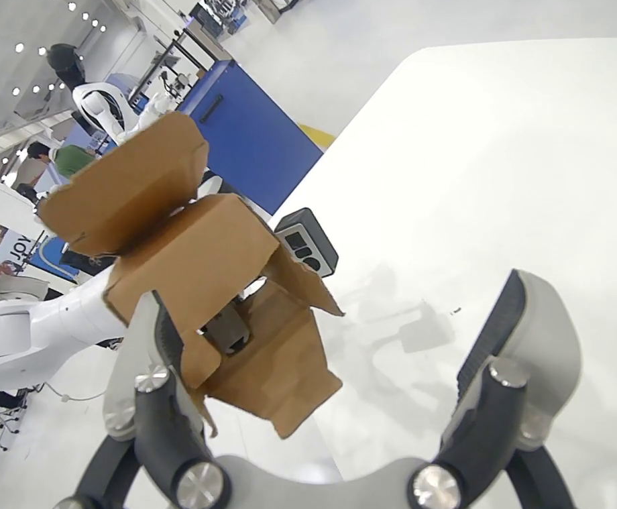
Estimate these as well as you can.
Q: Does the camera see the spot at pixel column 235, row 327 from a shorter distance than the table at column 546, row 134? Yes or no?
A: Yes
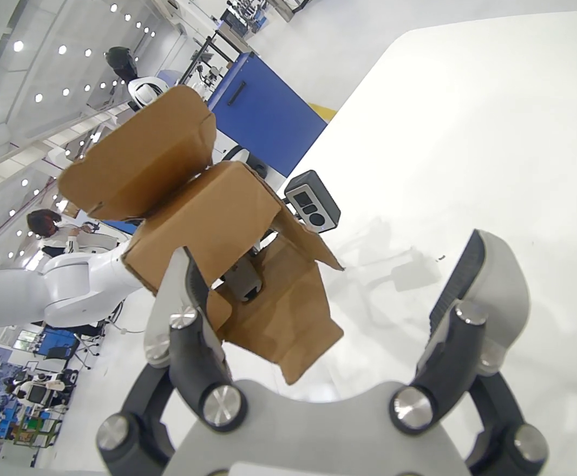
Q: Does the camera see the spot at pixel column 418, row 220 from a shorter distance than the carton at column 204, row 217? Yes or no?
A: No
